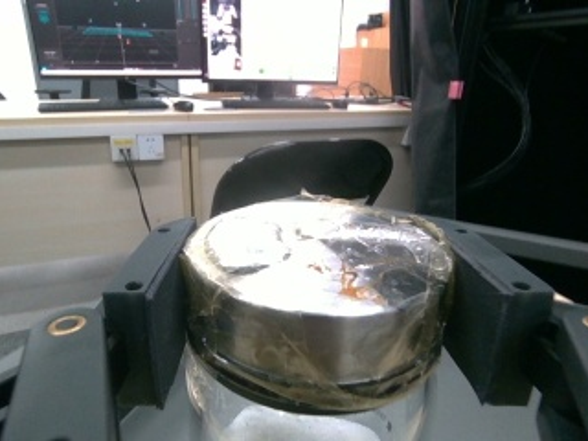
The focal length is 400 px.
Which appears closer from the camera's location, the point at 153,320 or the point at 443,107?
the point at 153,320

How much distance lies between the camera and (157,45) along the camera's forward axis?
4.940 ft

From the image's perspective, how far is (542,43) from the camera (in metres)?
1.285

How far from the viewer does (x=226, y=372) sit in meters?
0.071

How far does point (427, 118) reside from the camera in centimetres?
140.2

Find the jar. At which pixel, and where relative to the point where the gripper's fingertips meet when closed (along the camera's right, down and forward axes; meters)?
[293, 418], offset (-0.003, 0.027, -0.045)

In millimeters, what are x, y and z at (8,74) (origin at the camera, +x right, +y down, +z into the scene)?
(-2225, -1140, 2934)

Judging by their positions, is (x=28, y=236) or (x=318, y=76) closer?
(x=28, y=236)

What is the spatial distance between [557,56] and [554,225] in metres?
0.527

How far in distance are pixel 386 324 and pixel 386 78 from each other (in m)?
2.061

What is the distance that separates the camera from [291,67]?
170.5 centimetres

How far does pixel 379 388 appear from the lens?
2.70 inches

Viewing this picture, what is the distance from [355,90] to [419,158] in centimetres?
67.2

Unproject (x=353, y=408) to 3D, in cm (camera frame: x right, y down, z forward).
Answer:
(1.0, 3.2, 6.8)

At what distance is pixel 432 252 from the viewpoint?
8.4 centimetres

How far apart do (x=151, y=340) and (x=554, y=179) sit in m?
1.528

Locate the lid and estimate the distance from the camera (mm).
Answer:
(318, 294), 67 mm

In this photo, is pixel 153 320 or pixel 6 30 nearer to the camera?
pixel 153 320

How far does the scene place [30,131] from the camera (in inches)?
46.60
